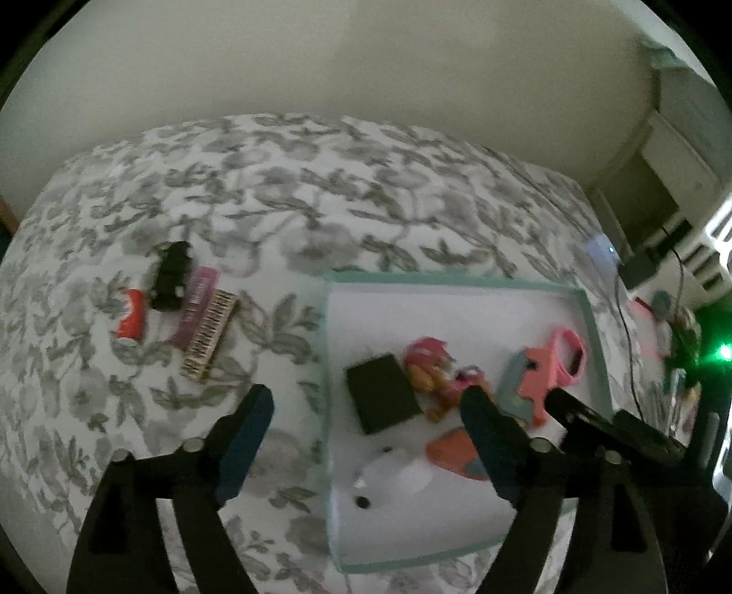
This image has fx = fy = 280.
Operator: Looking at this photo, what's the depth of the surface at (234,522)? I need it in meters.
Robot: 0.158 meters, roughly.
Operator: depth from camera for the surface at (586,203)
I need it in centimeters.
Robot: Around 39.7 centimeters.
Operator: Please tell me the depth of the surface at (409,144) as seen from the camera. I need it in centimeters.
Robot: Roughly 36.0 centimeters.
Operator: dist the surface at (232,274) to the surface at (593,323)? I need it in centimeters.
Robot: 38.7 centimeters
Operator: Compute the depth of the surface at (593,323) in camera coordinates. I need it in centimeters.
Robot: Approximately 24.2 centimeters.
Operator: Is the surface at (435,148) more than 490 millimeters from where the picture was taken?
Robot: no
